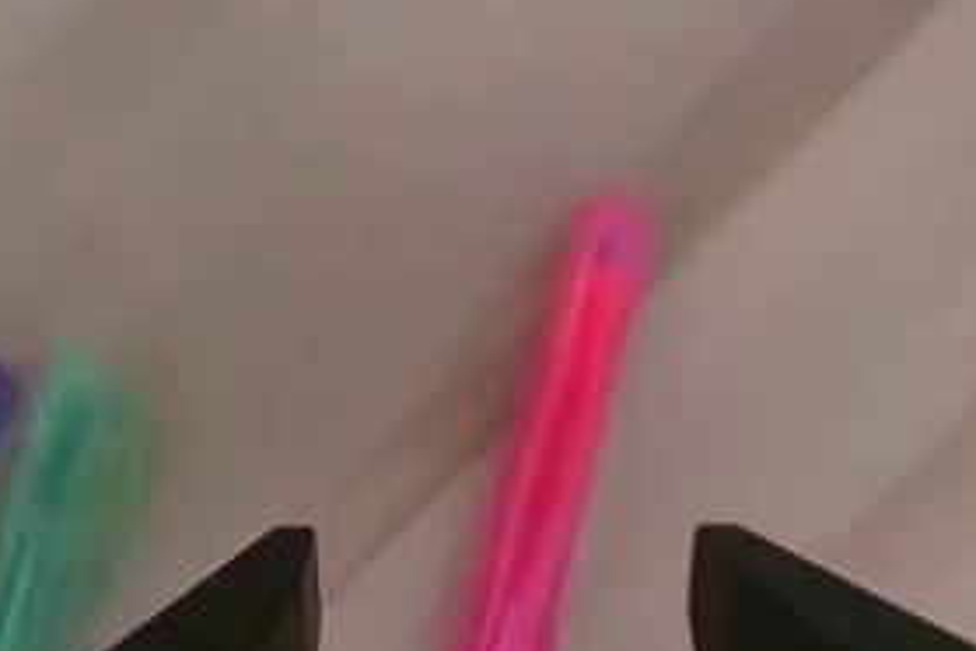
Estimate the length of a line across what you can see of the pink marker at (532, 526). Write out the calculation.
Real size ≈ 1.2 cm
Opposite edges: (485, 515), (574, 536)
Size in the image = √((574 − 485)² + (536 − 515)²) = 91 px
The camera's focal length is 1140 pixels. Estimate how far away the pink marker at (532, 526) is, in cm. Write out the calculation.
Distance from the camera = focal length × real size ÷ size in the image = 1140 × 1.2 ÷ 91 = 15.0 cm
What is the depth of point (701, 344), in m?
0.149
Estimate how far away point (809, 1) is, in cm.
14.2
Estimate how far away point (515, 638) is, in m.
0.146
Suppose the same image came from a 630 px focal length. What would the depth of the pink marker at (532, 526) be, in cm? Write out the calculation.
Distance from the camera = focal length × real size ÷ size in the image = 630 × 1.2 ÷ 91 = 8.3 cm
